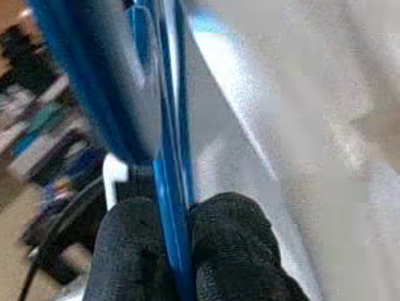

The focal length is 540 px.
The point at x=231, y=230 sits 0.079 meters from the camera.
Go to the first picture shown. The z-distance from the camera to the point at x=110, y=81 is 0.077 meters.
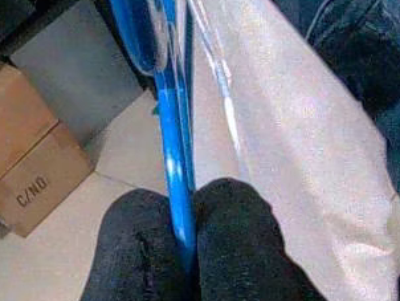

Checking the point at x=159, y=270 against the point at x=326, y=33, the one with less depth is the point at x=159, y=270.
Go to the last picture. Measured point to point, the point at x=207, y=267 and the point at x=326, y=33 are 0.392 meters apart.
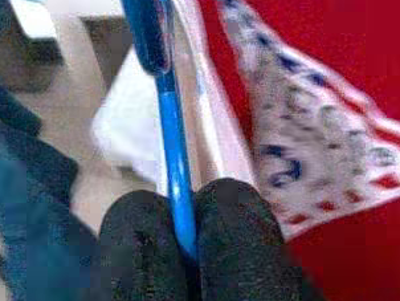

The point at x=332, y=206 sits 0.380 meters from the camera.
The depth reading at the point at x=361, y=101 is 0.309 meters.
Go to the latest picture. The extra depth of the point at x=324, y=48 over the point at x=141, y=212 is 0.229 meters.
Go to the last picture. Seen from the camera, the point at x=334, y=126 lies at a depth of 0.337 meters.
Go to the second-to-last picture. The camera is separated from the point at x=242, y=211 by 0.081 meters.
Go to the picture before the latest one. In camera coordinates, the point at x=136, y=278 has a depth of 0.068 meters.
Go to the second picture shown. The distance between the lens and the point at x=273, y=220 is 0.084 meters.
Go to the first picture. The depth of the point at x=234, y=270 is 0.070 meters.
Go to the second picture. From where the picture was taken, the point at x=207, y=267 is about 0.070 meters away.
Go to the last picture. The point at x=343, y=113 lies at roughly 0.325 meters from the camera.
